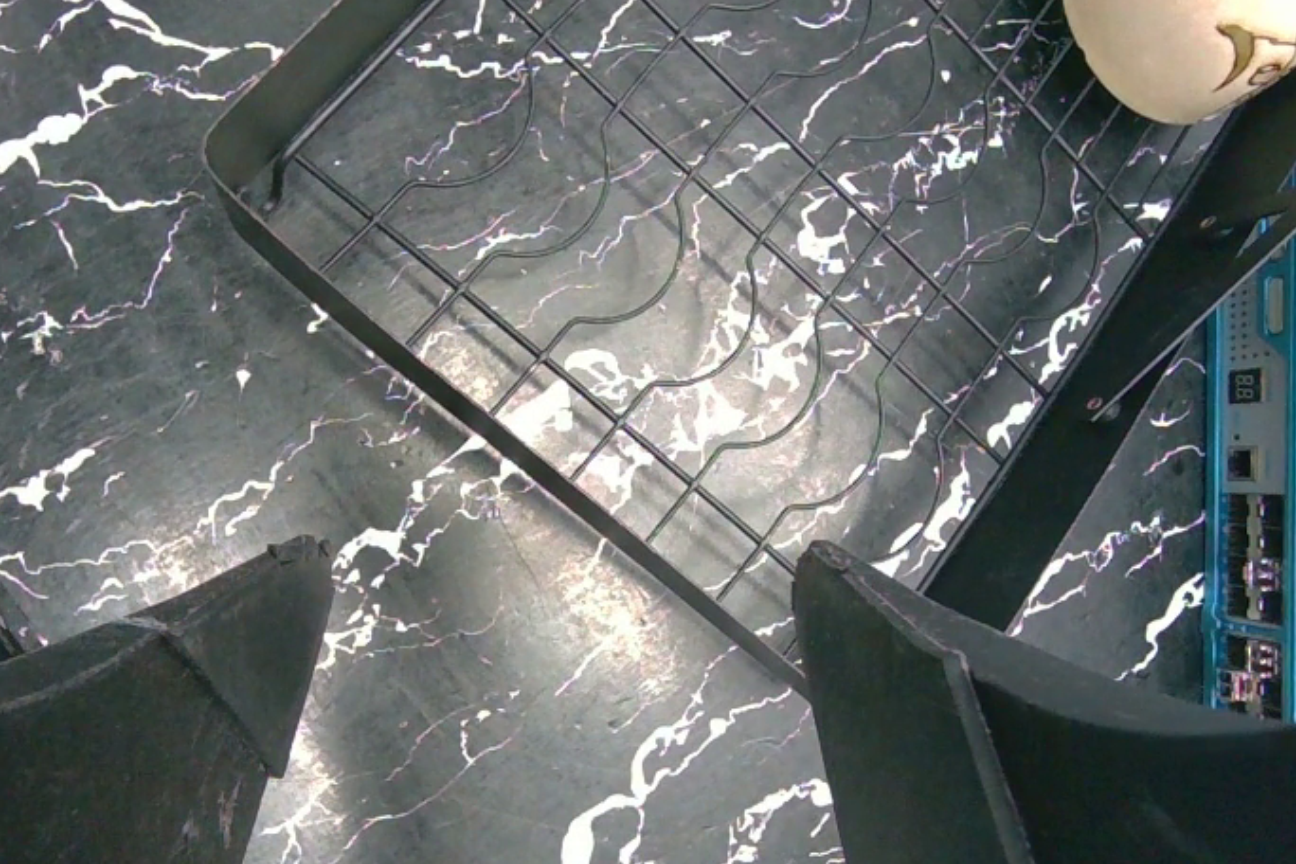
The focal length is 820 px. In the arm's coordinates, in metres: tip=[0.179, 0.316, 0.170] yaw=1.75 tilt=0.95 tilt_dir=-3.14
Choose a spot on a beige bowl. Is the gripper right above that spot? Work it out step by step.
Beige bowl: at (1187, 54)
Where the gripper would land: (470, 532)
Gap right in the image ≈ 0.275 m
Gap up in the image ≈ 0.186 m
Image right, in the arm's axes = (cos(yaw), sin(yaw)) = (cos(1.75), sin(1.75)) = (-0.178, 0.984)
Image up, in the arm's axes = (-sin(yaw), cos(yaw)) = (-0.984, -0.178)
Move = gap right · image right + gap up · image up = 0.275 · (-0.178, 0.984) + 0.186 · (-0.984, -0.178) = (-0.232, 0.237) m
Goal = tip + move = (0.179, 0.316) + (-0.232, 0.237) = (-0.053, 0.553) m
Length of the move = √((-0.232)² + 0.237²) = 0.332 m
Lined up (within 0.02 m)? 0.332 ≥ 0.02, so no
